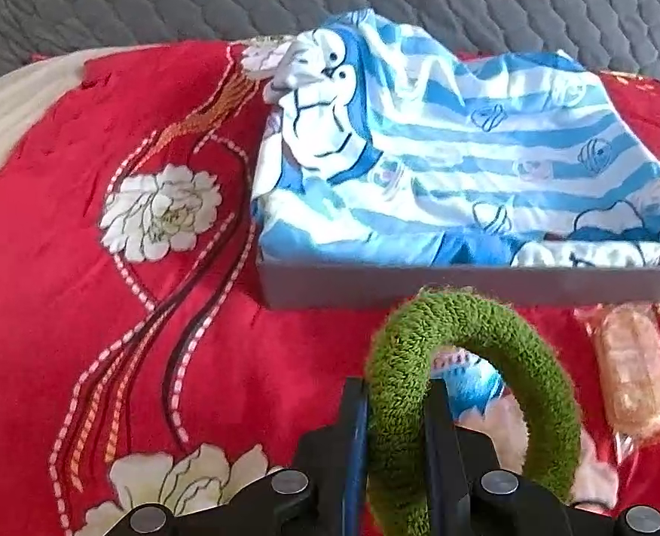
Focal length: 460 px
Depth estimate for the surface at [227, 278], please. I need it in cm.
28.0
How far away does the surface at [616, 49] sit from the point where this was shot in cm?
59.1
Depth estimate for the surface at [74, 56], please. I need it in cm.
51.3
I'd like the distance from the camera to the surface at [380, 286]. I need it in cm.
25.6
